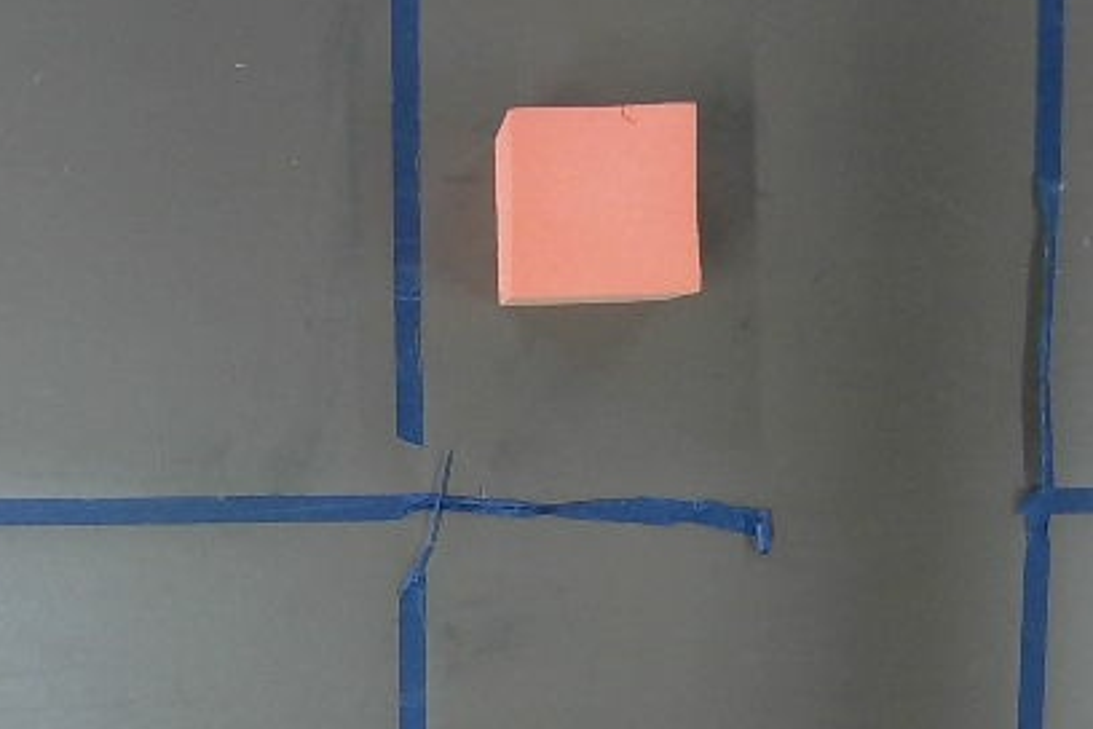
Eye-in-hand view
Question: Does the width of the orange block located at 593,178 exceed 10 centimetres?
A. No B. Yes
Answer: A. No

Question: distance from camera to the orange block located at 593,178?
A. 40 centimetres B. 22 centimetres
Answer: A. 40 centimetres

